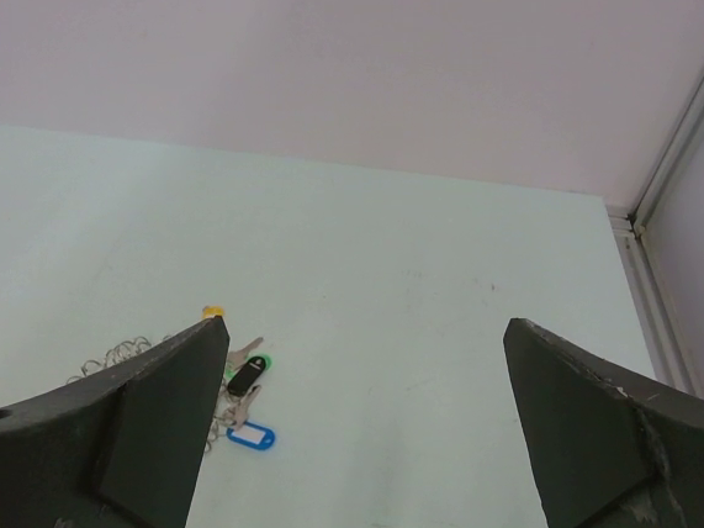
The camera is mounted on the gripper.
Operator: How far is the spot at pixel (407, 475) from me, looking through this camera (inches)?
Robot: Roughly 16.7 inches.
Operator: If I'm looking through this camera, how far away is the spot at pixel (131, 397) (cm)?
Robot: Looks like 9.1 centimeters.
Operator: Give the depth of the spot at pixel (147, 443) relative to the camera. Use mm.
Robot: Roughly 97 millimeters from the viewpoint.
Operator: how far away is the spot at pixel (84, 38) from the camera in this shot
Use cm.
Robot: 74.6 centimeters.
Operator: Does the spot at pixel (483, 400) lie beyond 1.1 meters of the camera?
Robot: No
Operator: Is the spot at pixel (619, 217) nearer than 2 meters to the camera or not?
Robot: Yes
